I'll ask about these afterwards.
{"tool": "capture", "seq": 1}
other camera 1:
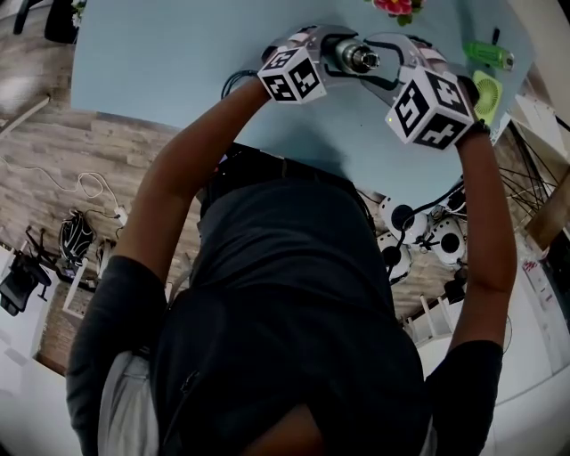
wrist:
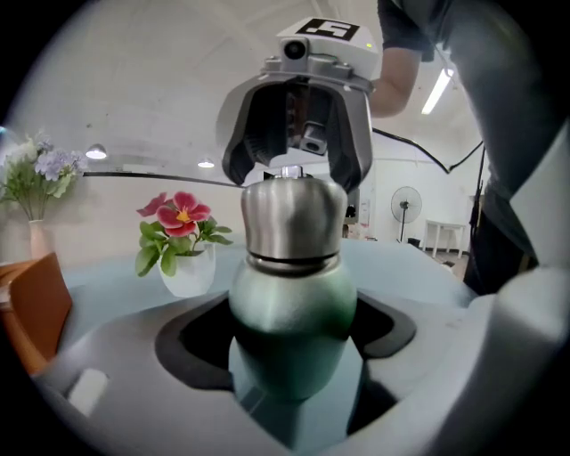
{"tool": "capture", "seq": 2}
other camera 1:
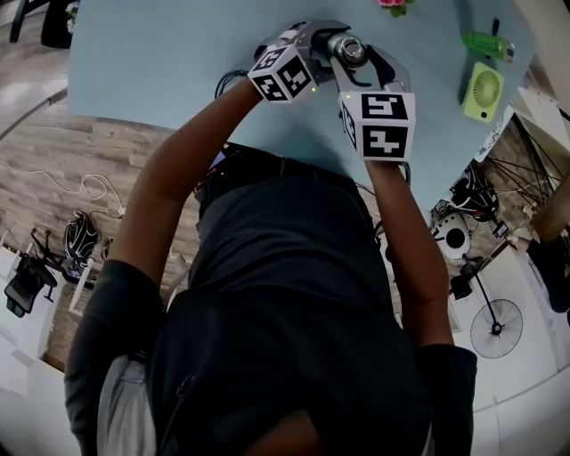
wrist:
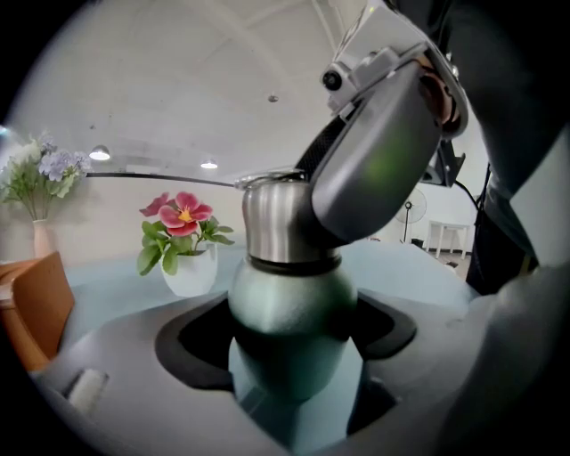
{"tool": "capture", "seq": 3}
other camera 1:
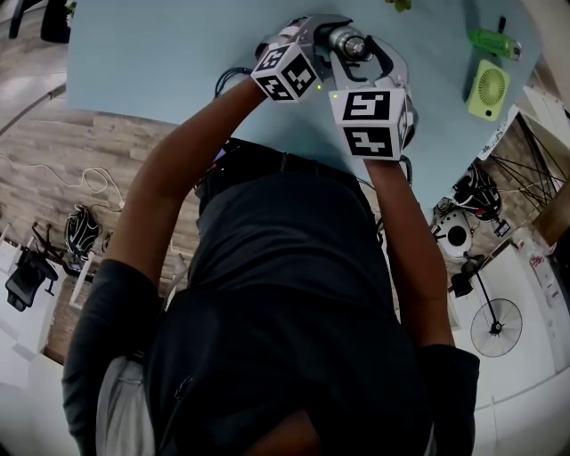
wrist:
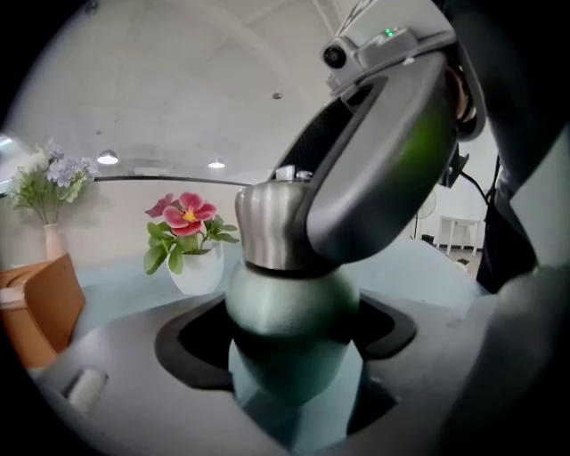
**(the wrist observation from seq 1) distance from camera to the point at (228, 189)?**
652 mm.

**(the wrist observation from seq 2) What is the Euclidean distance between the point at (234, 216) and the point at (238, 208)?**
51 mm.

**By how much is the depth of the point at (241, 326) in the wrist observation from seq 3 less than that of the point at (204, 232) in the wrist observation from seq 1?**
95 mm.

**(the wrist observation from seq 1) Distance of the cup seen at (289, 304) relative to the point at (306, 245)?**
33 mm.

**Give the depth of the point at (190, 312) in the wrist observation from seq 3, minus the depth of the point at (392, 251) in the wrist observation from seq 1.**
-314 mm.

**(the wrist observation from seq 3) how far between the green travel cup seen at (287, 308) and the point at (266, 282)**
18 mm.

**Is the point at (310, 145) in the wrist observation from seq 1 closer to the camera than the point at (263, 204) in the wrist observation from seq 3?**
No.

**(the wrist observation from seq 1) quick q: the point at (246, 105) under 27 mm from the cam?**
No.

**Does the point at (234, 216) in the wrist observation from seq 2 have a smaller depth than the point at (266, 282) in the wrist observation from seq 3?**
No.

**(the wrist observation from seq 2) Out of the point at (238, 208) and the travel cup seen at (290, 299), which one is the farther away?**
The point at (238, 208).

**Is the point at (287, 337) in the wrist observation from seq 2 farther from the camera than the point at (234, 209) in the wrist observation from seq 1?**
No.

